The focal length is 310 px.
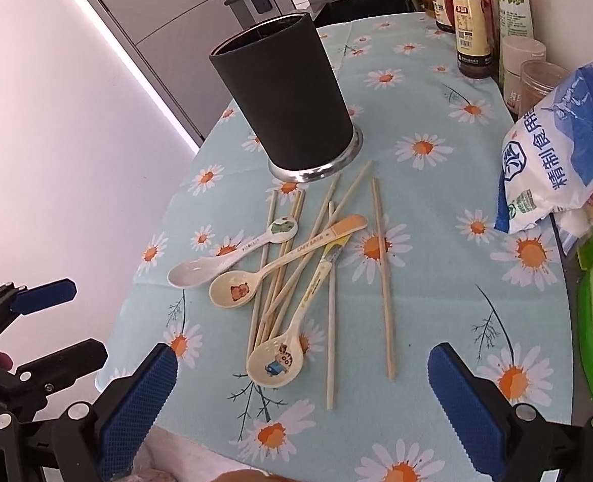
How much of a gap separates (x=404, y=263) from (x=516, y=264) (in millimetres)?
96

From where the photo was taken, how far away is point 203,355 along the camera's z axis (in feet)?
0.874

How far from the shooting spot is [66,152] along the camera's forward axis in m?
1.132

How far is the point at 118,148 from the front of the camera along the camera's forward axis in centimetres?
140.4

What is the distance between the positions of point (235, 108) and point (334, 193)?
1.128 feet

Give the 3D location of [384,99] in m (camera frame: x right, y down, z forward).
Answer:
(0.120, -0.198, 0.387)

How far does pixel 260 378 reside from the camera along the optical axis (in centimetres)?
22.3

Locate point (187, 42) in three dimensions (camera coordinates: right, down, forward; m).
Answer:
(-0.542, -1.002, 1.257)

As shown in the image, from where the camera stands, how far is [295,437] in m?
0.194

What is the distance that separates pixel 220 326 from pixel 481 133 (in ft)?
1.127

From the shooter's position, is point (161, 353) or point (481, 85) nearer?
point (161, 353)

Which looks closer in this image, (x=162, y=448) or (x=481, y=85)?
(x=481, y=85)

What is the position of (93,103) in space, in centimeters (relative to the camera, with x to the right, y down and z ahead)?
(-103.0, -72.1, 122.4)

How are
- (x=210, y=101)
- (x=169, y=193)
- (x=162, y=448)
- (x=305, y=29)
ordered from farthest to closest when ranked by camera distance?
(x=169, y=193)
(x=210, y=101)
(x=162, y=448)
(x=305, y=29)

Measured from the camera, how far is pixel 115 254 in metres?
1.410

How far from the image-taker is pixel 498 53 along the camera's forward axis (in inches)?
12.24

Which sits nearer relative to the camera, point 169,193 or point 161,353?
point 161,353

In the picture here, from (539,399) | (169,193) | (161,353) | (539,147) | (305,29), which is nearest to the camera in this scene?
(161,353)

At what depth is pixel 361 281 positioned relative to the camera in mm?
250

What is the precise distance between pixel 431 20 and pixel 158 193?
63.13 inches

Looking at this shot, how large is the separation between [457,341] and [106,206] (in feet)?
5.294

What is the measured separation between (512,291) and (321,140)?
0.232 meters

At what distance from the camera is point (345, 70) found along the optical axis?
480mm
